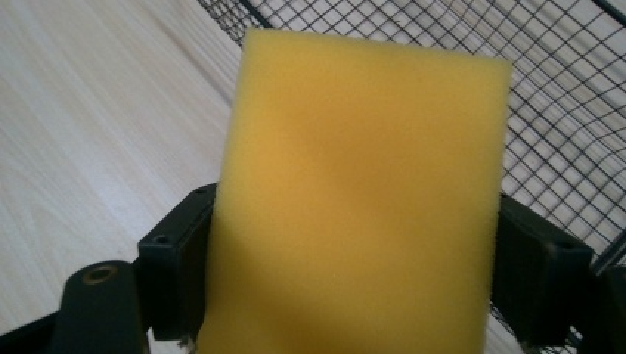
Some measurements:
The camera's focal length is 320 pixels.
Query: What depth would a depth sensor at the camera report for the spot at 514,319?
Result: 6.8 cm
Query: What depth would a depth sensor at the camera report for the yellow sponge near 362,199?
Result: 6.8 cm
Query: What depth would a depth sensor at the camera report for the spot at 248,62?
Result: 7.2 cm
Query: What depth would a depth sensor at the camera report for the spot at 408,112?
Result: 6.9 cm
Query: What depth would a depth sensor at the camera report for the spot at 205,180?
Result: 22.4 cm
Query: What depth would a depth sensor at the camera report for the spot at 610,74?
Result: 23.9 cm
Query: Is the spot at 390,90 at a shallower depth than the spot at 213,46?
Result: yes
